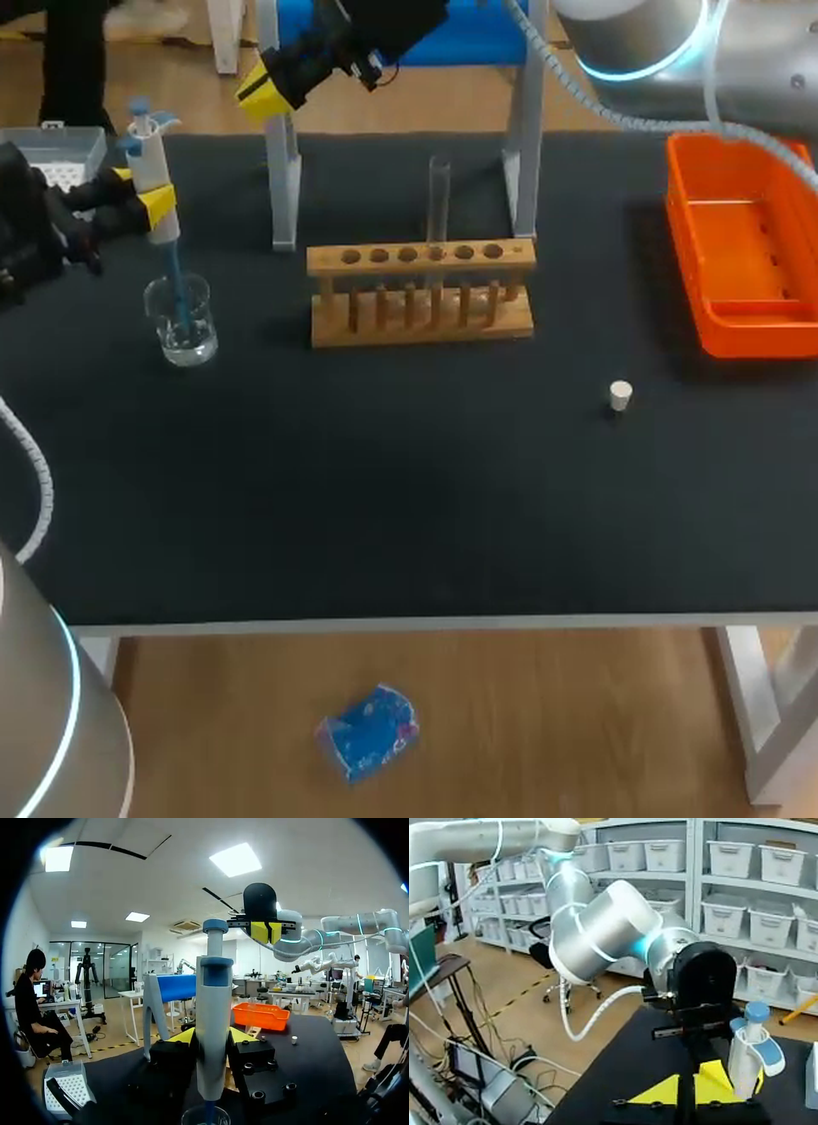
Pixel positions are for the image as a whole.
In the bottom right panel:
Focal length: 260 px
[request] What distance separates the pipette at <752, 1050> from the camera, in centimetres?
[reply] roughly 15.8 centimetres
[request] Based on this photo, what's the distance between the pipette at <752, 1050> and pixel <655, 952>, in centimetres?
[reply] roughly 24.0 centimetres
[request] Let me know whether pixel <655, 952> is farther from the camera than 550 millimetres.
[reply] nope
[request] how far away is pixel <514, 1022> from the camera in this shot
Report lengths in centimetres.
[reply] roughly 201.7 centimetres
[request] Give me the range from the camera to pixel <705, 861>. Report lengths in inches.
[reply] roughly 61.0 inches
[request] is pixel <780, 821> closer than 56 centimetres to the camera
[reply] nope
